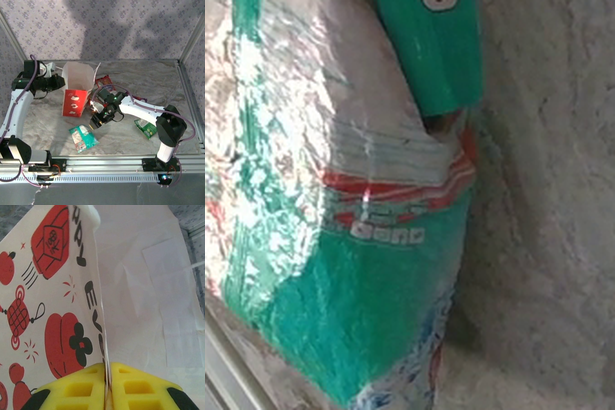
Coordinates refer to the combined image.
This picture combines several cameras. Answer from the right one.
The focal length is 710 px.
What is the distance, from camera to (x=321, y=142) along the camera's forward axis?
0.479ft

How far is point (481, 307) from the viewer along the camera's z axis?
0.655ft

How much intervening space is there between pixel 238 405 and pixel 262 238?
10.7cm

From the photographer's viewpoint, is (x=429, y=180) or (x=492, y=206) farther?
(x=492, y=206)

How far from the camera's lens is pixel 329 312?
0.544ft

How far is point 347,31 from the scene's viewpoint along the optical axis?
0.135 meters

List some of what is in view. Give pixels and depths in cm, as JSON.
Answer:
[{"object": "teal packet", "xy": [327, 173], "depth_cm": 14.8}]

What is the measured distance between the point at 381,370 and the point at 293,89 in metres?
0.068

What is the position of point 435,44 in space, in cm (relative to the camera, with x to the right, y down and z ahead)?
(0.5, -3.2, 14.1)

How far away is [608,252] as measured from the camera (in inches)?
7.00

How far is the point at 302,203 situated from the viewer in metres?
0.162

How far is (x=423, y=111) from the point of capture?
143 mm

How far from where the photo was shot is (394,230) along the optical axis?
0.496ft

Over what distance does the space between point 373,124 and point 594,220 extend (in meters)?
0.068

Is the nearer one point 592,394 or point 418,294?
point 418,294

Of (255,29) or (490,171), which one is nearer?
(255,29)

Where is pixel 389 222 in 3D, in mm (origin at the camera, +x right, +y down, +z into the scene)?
(-4, 4, 150)

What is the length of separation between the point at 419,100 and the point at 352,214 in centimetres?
2.8
